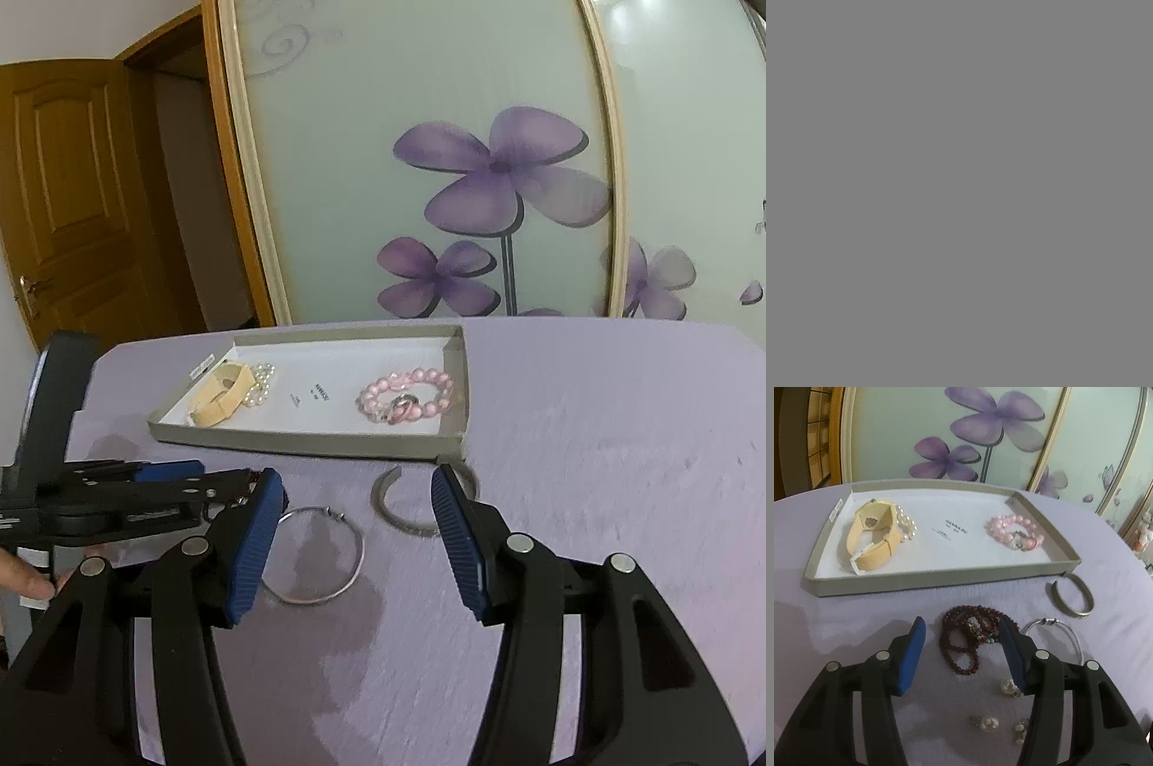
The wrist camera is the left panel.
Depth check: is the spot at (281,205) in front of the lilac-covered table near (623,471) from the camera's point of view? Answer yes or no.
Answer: no
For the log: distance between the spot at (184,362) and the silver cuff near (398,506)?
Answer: 400 mm
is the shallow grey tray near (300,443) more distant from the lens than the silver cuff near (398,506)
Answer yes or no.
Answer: yes
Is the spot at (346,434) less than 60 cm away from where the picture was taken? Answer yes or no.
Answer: yes
